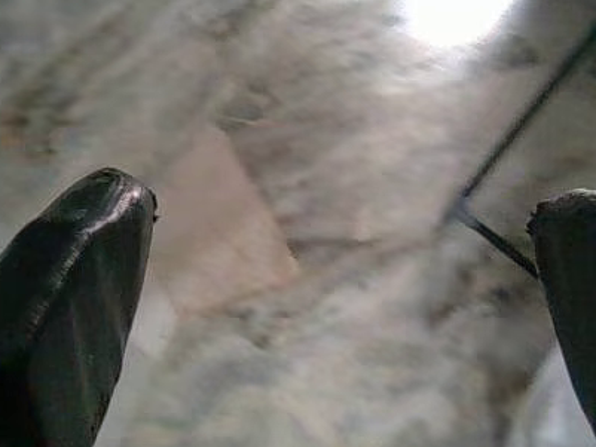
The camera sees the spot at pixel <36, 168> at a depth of 91.4 centimeters.
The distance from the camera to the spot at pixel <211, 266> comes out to 89.5 centimeters.
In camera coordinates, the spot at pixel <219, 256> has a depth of 90.6 centimeters.
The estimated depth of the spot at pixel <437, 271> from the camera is 98.1 centimeters.
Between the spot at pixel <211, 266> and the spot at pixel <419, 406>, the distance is 35.3 centimeters.
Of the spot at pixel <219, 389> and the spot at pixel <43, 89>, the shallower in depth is the spot at pixel <219, 389>.
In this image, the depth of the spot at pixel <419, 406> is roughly 85.4 centimeters.
